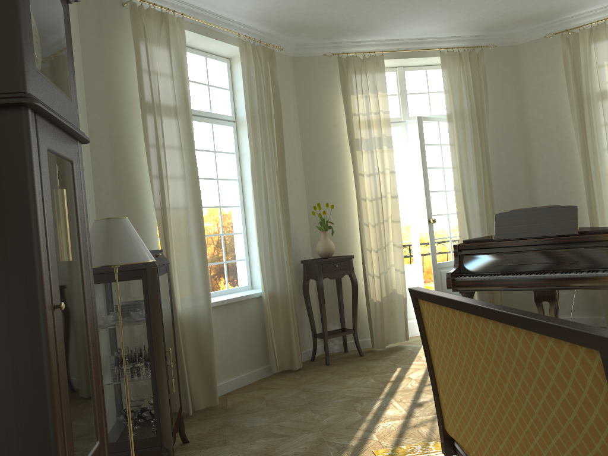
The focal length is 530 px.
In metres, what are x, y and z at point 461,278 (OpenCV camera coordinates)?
(1.47, 0.47, 4.90)

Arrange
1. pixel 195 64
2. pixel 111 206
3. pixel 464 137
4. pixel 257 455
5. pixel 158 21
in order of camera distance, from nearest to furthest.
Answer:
pixel 257 455, pixel 111 206, pixel 158 21, pixel 195 64, pixel 464 137

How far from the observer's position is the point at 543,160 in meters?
6.42

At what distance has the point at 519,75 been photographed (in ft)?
21.5

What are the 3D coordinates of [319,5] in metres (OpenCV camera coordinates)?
(0.15, -2.17, 5.13)

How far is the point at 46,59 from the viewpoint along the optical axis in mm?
1644

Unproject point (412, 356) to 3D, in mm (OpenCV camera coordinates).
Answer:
(1154, 1361, 5576)

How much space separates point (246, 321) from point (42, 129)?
3.85 m

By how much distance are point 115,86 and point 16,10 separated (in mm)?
2939

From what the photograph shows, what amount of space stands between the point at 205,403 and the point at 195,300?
2.85 feet

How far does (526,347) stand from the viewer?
153 cm

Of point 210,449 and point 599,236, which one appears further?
point 599,236

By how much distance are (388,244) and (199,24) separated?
3.12m

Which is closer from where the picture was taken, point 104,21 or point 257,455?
point 257,455

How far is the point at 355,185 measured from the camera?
6064mm

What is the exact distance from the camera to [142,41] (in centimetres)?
426

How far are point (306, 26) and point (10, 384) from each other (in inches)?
196

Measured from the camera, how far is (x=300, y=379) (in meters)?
5.10

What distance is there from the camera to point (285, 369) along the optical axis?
541 cm

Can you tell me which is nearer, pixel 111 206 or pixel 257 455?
pixel 257 455

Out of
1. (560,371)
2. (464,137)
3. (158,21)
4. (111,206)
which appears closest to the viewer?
(560,371)

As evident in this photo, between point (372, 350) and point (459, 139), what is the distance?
8.75ft

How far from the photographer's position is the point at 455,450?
2348 mm
